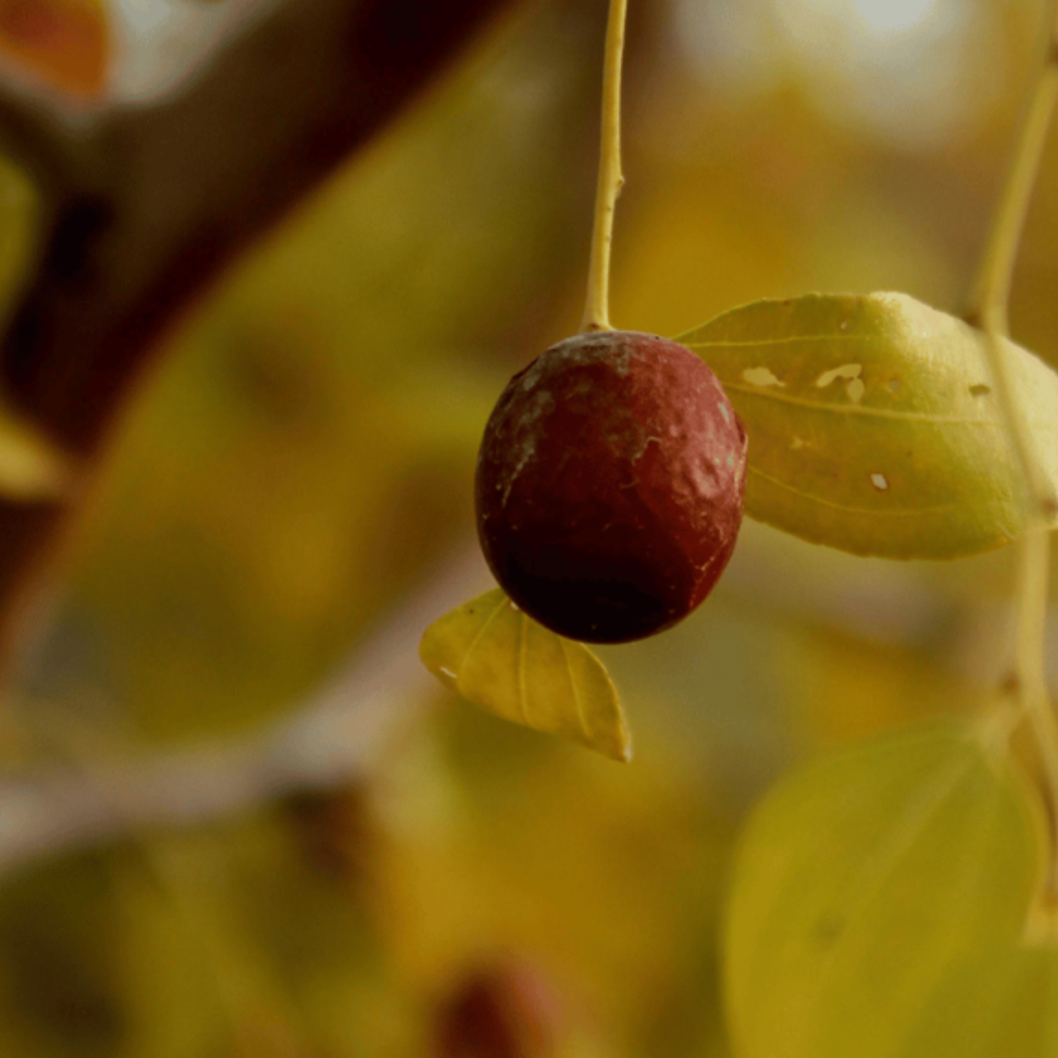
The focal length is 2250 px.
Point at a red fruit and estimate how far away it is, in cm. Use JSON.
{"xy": [612, 485], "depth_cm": 16.2}
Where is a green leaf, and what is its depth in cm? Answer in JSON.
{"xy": [888, 427], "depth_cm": 17.0}
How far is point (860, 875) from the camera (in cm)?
20.5
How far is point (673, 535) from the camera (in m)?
0.16
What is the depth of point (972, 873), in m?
0.20
